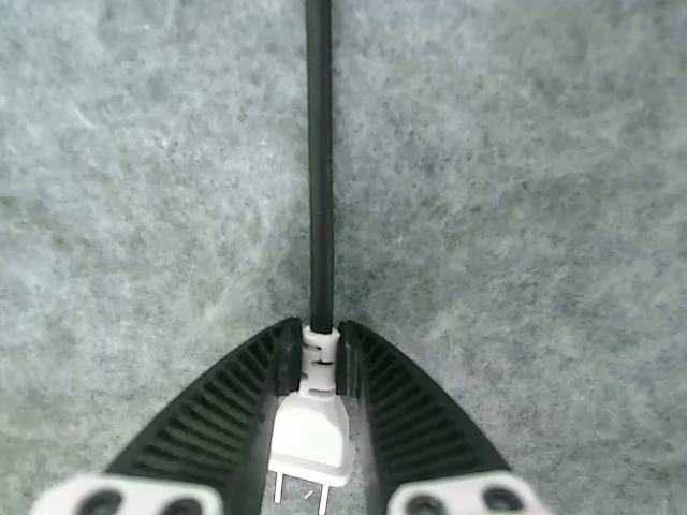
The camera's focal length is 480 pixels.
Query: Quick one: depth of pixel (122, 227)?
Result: Around 11.9 centimeters
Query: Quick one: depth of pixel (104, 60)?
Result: Around 10.9 centimeters
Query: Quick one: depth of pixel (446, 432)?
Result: Around 8.9 centimeters
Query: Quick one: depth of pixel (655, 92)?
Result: Around 10.9 centimeters
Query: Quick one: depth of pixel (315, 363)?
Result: Around 12.0 centimeters
